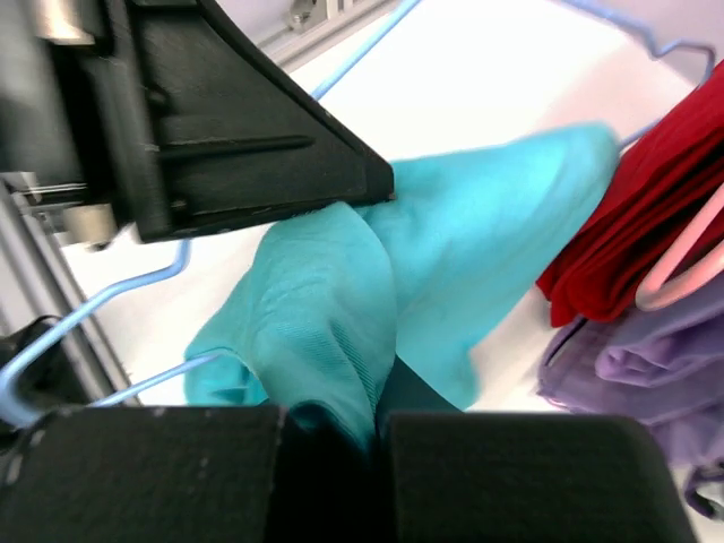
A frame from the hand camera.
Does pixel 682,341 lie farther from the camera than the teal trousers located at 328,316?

yes

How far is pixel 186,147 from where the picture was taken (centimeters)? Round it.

around 12 cm

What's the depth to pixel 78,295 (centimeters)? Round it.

around 42 cm

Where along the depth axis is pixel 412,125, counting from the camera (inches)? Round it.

around 20 in

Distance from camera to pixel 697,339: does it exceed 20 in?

no

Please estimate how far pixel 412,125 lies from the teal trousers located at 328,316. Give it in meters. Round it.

around 0.44 m

